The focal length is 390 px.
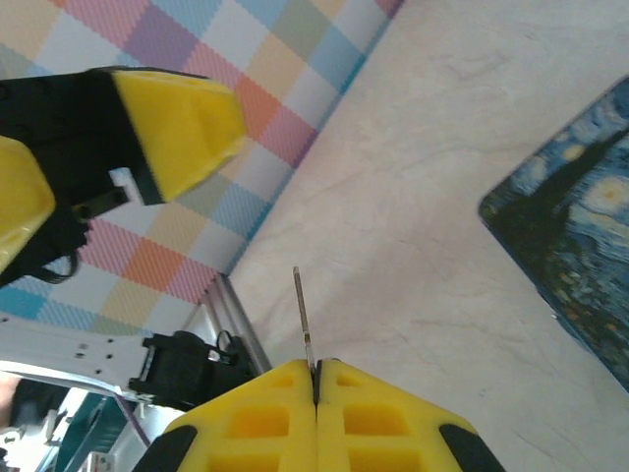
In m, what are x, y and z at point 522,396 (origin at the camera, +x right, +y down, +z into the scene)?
(0.151, 0.113, 0.271)

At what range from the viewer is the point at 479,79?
45.0 centimetres

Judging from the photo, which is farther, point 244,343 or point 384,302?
point 244,343

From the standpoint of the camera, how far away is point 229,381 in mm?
490

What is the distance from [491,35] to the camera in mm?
467

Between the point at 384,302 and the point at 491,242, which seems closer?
the point at 491,242

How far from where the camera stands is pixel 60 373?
0.409 m

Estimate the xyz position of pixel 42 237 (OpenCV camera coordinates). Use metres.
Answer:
(-0.106, 0.000, 0.152)

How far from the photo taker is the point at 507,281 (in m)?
0.316

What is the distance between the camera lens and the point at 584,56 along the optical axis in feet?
1.165

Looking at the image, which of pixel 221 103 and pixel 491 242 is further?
pixel 491 242

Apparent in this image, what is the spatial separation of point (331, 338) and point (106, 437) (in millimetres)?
645

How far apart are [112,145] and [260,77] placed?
1.895ft

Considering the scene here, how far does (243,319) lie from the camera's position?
628mm

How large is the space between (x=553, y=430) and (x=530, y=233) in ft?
0.426

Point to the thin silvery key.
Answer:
[303, 315]

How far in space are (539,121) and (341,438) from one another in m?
0.393

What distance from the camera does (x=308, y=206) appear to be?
631mm
